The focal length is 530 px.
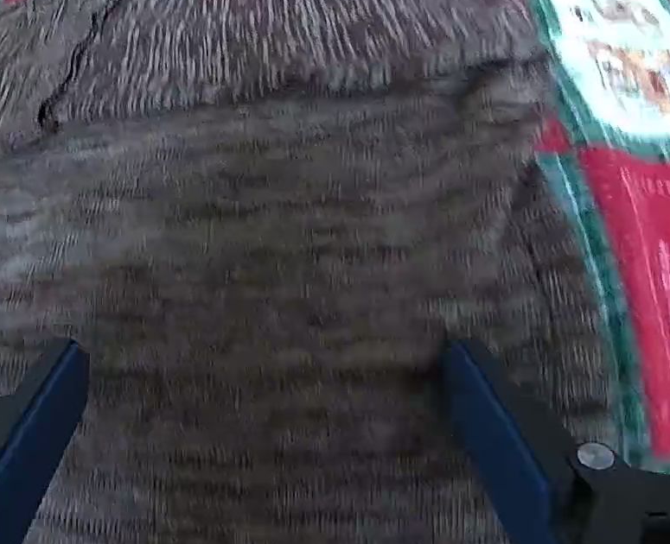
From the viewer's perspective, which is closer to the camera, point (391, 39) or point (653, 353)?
point (653, 353)

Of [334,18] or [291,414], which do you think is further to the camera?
[334,18]

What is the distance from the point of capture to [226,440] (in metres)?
0.121

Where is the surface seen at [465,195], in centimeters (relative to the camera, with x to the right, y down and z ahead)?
(3.8, -2.1, 14.8)

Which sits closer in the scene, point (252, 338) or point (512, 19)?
point (252, 338)

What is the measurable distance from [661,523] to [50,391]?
10.6 centimetres

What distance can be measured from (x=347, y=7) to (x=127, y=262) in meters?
0.146

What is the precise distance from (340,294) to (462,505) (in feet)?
0.206

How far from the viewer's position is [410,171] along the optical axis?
15.8 centimetres

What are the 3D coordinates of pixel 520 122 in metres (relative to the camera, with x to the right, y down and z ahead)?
(0.061, -0.046, 0.159)

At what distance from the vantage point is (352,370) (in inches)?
5.00

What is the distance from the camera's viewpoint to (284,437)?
12.0 cm

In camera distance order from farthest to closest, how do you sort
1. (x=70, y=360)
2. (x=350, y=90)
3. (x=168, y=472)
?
(x=350, y=90) > (x=168, y=472) > (x=70, y=360)

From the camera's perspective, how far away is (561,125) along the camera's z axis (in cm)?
16.5

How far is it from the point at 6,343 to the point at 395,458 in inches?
4.73

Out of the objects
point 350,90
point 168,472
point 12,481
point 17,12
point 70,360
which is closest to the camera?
point 12,481

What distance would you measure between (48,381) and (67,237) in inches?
3.65

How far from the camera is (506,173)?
0.490 ft

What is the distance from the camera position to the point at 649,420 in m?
0.110

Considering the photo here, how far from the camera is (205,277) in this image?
14.8 cm

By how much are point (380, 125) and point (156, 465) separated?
125mm

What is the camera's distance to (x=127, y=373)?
134mm

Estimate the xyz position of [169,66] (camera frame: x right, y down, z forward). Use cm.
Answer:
(-7.1, -8.9, 21.0)
